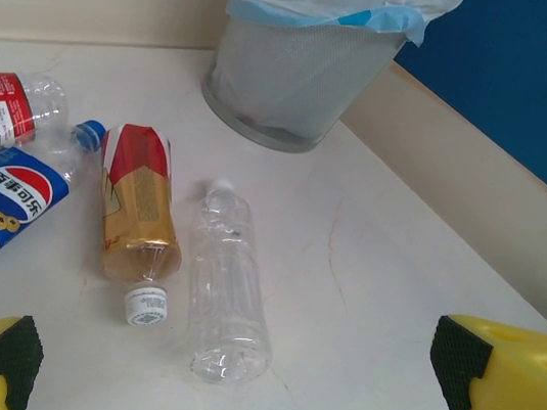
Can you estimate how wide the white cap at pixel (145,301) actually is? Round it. 3 centimeters
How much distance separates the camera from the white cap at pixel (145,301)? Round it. 29 centimeters
